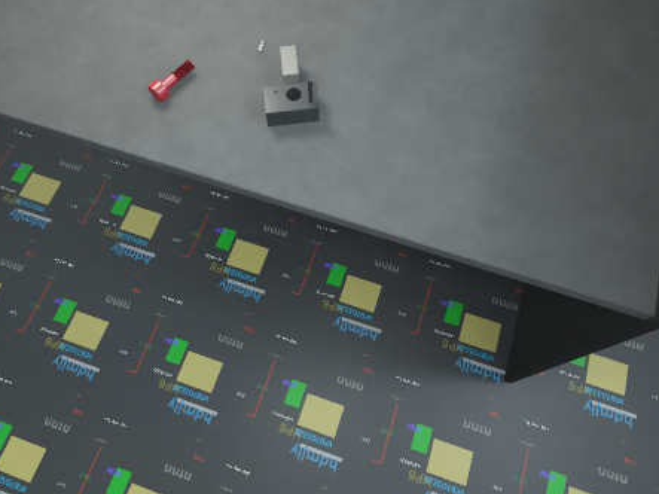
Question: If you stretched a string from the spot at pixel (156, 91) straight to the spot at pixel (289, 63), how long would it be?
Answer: Approximately 24.6 centimetres.

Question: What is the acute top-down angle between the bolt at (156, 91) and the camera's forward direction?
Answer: Approximately 42 deg.

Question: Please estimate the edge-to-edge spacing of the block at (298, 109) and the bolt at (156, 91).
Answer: Approximately 15.0 centimetres.

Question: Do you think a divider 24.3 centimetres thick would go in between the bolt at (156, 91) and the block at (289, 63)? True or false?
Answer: False.

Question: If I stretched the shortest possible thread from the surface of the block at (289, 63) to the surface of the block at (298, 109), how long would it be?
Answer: Approximately 1.2 centimetres.

